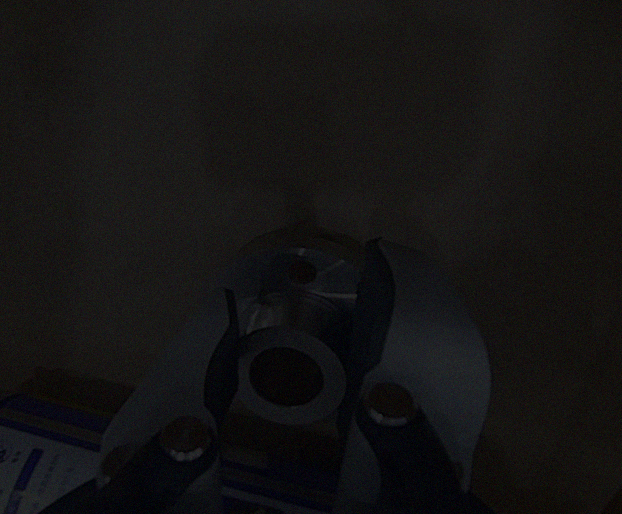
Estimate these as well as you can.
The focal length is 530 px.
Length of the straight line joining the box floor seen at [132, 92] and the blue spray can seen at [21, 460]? ~0.104m
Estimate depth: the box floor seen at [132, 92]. ~0.140m
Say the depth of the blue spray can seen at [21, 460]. ~0.136m
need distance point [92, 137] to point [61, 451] ~0.088m
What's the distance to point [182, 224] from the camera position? ~0.153m
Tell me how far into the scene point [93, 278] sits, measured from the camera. ~0.162m
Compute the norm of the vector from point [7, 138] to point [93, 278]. ~0.047m
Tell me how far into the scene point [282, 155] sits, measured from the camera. ~0.143m
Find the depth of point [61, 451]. ~0.140m
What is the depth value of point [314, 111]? ~0.138m
